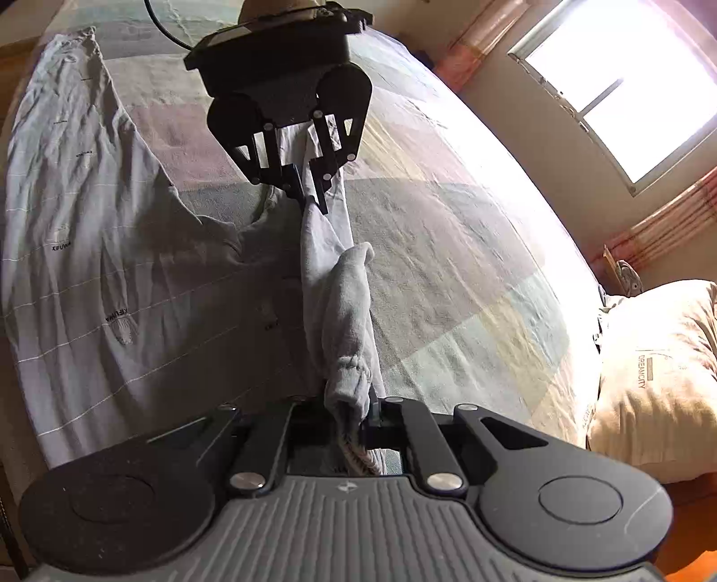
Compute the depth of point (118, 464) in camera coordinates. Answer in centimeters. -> approx. 5.0 cm
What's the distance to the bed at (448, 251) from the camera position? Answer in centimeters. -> approx. 48.3 cm
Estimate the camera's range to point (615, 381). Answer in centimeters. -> approx. 53.8 cm
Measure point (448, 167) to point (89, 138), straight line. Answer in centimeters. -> approx. 66.8 cm
